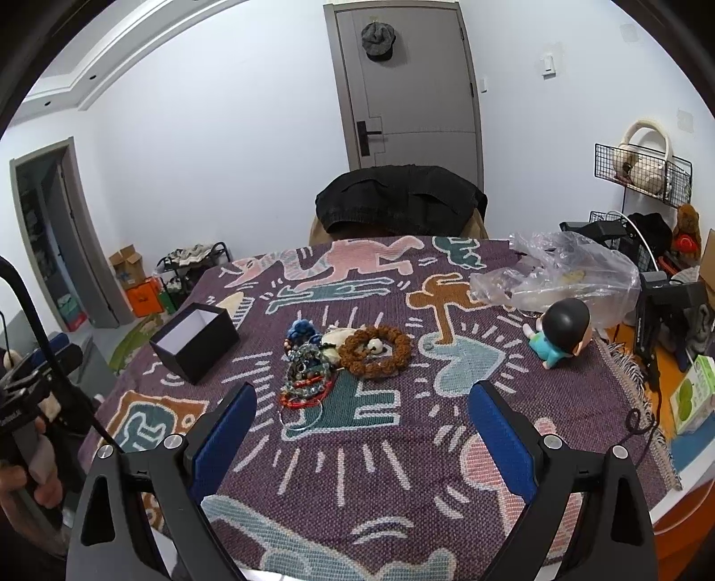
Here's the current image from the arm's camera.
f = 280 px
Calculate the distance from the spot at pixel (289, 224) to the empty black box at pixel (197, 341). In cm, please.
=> 164.8 cm
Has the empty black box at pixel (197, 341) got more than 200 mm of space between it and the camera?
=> Yep
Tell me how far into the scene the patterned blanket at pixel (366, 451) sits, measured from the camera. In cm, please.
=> 24.2 cm
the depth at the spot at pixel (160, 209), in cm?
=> 171.1 cm
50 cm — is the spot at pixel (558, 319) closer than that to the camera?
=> Yep
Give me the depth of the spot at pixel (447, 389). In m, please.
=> 0.289 m
